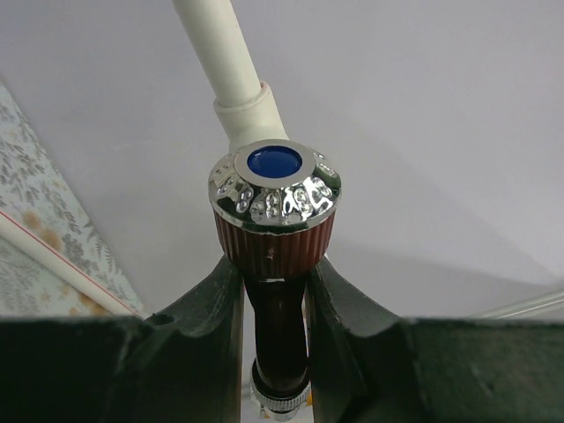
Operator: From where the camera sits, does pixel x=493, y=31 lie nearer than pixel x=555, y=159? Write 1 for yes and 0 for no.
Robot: 1
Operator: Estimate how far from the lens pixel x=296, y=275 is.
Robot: About 11.1 centimeters.
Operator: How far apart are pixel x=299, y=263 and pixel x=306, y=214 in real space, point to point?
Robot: About 1.9 centimeters.
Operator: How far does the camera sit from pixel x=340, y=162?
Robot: About 62.6 centimeters.
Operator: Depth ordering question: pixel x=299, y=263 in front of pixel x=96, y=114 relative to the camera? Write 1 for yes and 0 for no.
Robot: 1
